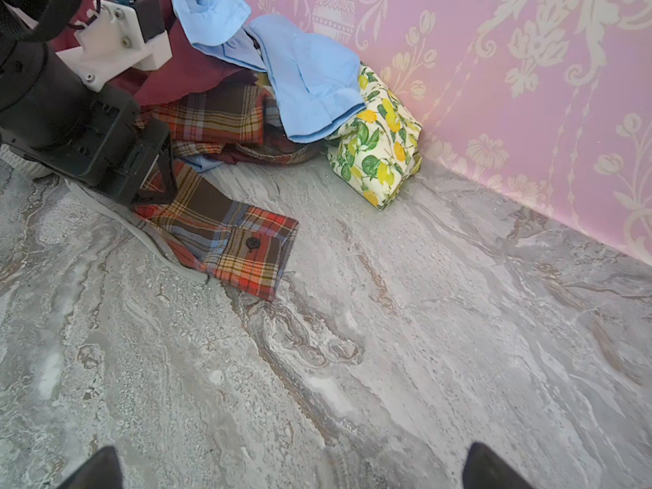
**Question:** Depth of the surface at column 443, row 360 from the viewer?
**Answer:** Its depth is about 28.9 cm.

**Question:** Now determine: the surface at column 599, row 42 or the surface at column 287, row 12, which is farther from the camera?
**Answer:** The surface at column 287, row 12 is more distant.

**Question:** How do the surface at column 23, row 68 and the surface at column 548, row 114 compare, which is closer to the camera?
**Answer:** The surface at column 23, row 68 is the nearer one.

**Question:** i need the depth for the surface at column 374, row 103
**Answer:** Depth: 42.3 cm.

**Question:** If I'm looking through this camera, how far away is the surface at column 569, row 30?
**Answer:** The depth is 40.0 cm.

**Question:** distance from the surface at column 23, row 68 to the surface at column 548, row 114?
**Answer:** I'd say 48.9 cm.

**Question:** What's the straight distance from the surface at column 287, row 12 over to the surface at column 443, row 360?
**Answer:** Close to 56.8 cm.

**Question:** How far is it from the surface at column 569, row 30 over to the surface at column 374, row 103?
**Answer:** approx 19.7 cm

